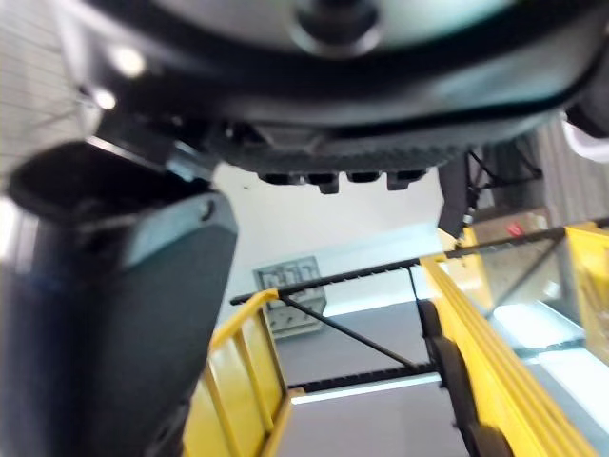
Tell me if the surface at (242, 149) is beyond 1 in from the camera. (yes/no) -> yes
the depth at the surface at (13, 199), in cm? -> 4.3 cm
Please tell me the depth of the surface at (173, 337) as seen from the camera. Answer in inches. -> 2.6 in
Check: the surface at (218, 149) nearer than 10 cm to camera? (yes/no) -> yes
